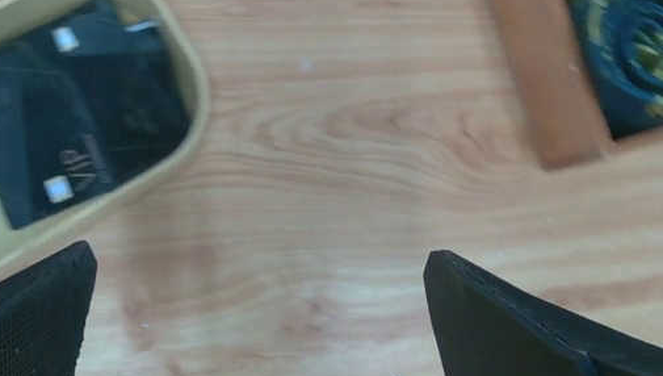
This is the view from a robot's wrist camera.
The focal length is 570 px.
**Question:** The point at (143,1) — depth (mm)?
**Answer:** 269

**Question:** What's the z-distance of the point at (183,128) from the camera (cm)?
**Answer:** 27.0

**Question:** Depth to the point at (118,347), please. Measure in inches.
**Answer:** 10.7

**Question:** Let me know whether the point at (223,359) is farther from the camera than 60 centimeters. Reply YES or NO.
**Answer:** NO.

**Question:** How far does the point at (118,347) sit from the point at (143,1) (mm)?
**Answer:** 171

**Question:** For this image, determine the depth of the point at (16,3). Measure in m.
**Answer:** 0.240

